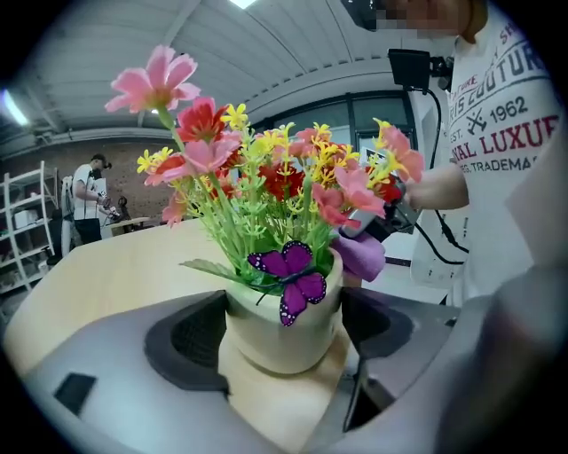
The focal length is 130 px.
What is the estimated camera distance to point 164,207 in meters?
2.89
